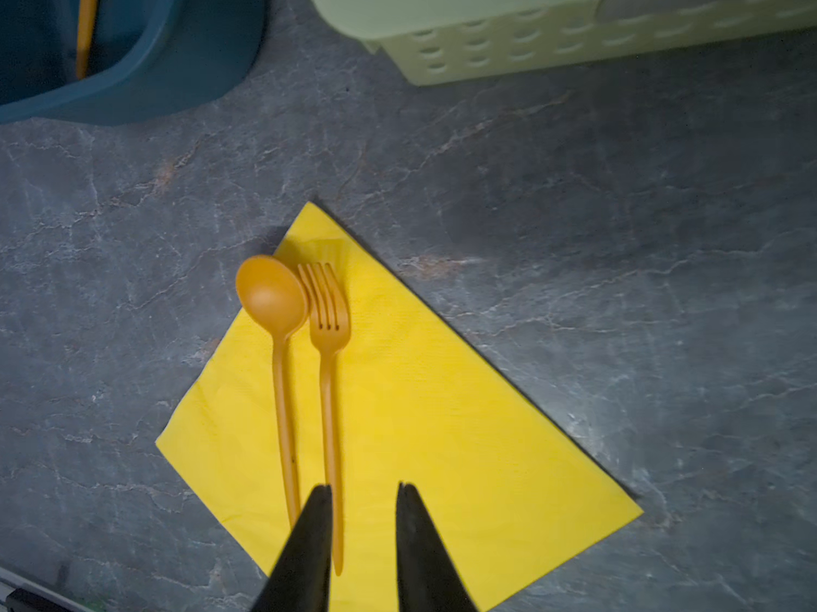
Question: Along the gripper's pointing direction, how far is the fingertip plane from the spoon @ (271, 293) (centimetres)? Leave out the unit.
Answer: 10.9

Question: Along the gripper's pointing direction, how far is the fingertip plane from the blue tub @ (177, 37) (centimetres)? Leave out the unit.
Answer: 9.8

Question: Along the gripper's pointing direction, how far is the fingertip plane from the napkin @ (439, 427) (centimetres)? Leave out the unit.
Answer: 7.6

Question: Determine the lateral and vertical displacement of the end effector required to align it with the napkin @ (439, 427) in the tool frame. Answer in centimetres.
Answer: 4.1 right; 5.2 down

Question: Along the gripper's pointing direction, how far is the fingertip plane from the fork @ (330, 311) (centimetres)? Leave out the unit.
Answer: 10.6

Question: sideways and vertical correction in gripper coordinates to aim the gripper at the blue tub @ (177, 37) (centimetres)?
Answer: 6.6 left; 10.6 up

